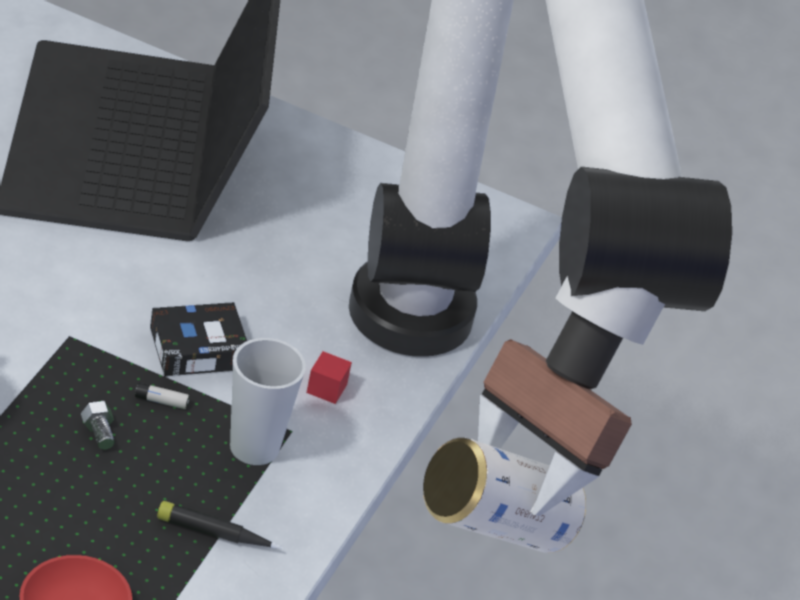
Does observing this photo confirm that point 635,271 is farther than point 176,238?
No

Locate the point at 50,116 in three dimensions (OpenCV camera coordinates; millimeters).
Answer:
(-383, -201, 2338)

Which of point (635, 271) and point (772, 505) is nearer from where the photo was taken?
point (635, 271)

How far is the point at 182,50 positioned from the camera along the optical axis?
12.653ft

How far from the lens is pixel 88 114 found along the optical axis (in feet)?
7.717

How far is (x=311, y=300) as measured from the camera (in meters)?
2.203

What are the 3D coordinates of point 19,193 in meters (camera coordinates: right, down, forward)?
(-0.398, -0.111, 2.233)

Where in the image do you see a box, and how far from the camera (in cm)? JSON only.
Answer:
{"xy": [196, 337], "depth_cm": 209.1}

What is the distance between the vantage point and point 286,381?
2001mm

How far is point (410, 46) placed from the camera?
13.082 feet

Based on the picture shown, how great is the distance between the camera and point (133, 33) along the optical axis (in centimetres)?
387.0

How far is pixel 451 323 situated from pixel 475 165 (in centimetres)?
17.8

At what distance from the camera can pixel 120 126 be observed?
92.30 inches

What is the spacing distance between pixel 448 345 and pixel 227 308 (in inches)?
8.95

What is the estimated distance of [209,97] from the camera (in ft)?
7.915

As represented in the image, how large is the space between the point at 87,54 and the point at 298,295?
43.7cm

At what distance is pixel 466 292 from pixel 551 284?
53.27 inches

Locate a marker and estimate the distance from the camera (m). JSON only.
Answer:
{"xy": [211, 525], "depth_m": 1.930}
